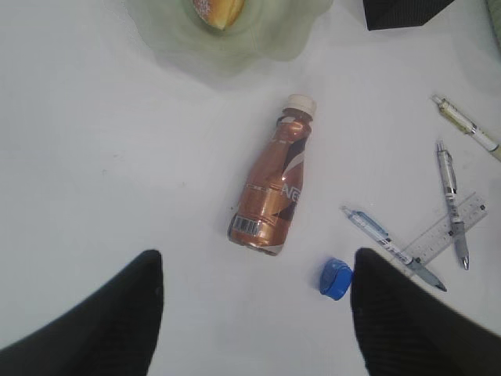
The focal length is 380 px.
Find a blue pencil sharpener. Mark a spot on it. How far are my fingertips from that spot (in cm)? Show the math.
Where the fingertips would meet: at (258, 276), depth: about 12.0 cm
Blue pencil sharpener: at (336, 279), depth: about 38.8 cm
Ahead = object depth - fingertip depth = 38.8 - 12.0 = 26.8 cm
Right of the fingertips: about 8.3 cm
Down from the fingertips: about 7.3 cm
Straight-line distance = sqrt(ahead^2 + right^2 + down^2) = sqrt(26.8^2 + 8.3^2 + 7.3^2) = 29.0 cm
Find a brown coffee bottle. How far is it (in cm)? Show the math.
Location: (270, 200)
Edge pixels: (252, 248), (304, 95)
Apparent span = sqrt((304 - 252)^2 + (248 - 95)^2) = 162 px
True span: about 16.2 cm
Distance from the camera = focal length * true span / apparent span = 380 * 16.2 / 162 = 38.0 cm
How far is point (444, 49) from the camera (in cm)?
46.3
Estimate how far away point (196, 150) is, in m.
0.414
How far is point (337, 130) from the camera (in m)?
0.437
